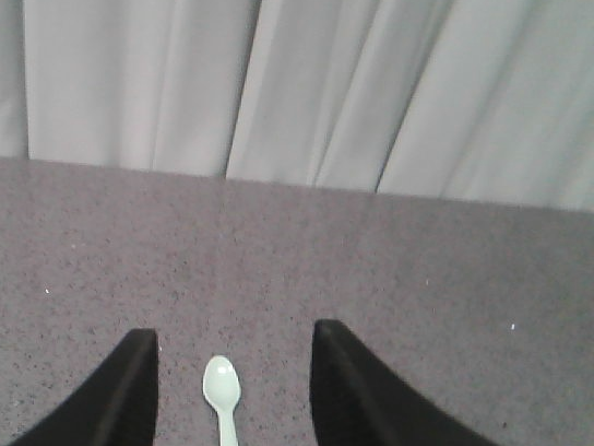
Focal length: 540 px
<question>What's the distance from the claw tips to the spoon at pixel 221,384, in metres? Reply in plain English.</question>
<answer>Straight-line range from the fingertips to the spoon at pixel 221,384: 0.372 m.</answer>
